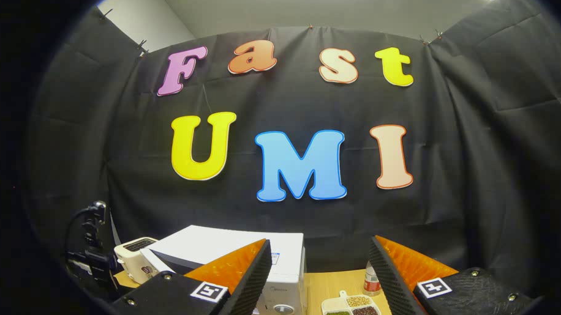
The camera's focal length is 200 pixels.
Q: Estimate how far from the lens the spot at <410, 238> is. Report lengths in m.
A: Looks like 0.647 m.
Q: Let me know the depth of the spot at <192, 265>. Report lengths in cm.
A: It's 36.4 cm away.
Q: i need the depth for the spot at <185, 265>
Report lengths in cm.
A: 36.8 cm, roughly.
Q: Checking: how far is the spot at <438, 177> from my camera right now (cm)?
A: Depth: 66.0 cm.
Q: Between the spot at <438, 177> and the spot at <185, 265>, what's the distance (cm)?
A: roughly 100.6 cm
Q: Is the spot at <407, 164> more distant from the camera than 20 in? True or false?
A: True.
